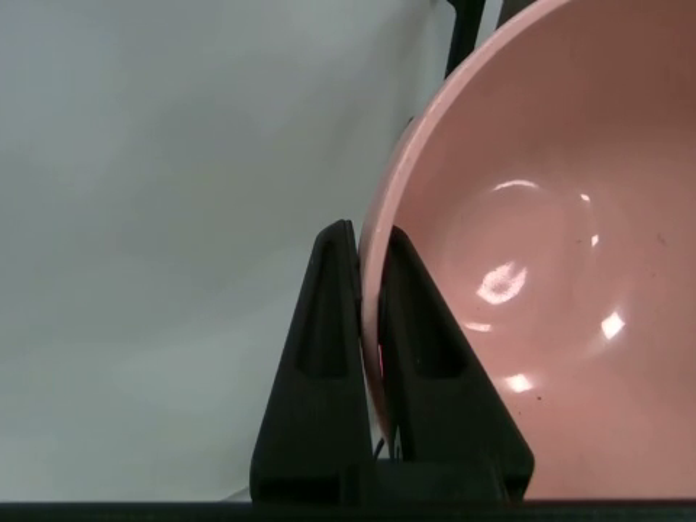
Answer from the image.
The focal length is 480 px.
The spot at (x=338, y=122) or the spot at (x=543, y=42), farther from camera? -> the spot at (x=338, y=122)
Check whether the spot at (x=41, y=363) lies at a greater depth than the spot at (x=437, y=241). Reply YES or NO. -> YES
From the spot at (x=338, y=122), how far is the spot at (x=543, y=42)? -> approximately 4.7 in
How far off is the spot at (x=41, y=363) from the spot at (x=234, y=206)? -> approximately 5.2 in
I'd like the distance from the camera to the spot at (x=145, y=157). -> approximately 7.4 in
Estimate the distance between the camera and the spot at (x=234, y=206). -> approximately 9.1 in
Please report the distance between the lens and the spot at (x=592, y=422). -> approximately 6.5 in
